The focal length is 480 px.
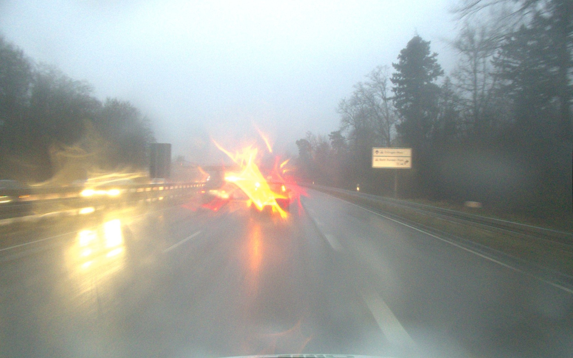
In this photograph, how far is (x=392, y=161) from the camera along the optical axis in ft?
141

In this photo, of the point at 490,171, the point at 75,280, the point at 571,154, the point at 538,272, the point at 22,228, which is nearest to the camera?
the point at 75,280

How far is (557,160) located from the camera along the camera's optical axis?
25.0 m

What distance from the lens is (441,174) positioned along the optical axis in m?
42.4

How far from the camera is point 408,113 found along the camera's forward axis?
42.7 metres

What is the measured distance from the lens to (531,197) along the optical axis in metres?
25.0

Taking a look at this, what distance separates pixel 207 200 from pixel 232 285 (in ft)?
70.4

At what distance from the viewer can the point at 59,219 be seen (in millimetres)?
16322

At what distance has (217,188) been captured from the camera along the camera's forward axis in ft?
91.9

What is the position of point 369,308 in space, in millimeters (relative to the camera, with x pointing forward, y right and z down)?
(5887, 963, 1539)

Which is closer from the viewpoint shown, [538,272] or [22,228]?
[538,272]

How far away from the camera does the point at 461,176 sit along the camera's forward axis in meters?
41.9

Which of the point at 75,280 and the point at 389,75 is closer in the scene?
the point at 75,280

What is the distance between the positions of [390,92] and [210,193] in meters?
21.5

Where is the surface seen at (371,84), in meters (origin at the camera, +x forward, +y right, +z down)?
(42.76, 7.10, -7.71)

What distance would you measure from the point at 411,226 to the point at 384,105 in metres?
10.5

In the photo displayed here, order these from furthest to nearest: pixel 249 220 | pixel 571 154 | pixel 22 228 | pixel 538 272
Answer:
1. pixel 571 154
2. pixel 249 220
3. pixel 22 228
4. pixel 538 272

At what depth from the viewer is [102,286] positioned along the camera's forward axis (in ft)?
22.4

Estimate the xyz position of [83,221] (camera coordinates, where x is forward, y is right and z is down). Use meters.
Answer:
(16.03, -6.90, 1.44)

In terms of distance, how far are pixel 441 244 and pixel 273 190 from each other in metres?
27.2

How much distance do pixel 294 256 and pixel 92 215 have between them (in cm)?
1232

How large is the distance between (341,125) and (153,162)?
19.8 meters

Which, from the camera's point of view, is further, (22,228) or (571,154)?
(571,154)
